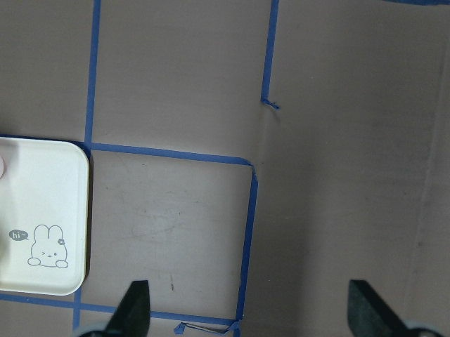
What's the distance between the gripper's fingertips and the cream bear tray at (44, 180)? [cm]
approximately 41.1 cm
